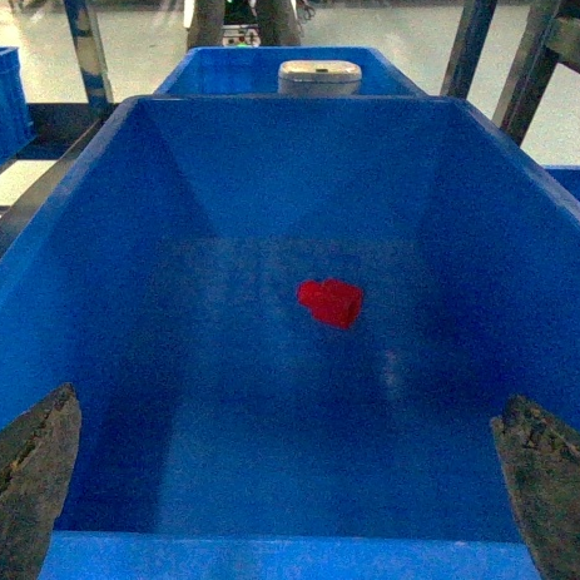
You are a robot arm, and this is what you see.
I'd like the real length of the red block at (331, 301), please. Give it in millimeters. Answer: 65 millimeters end to end.
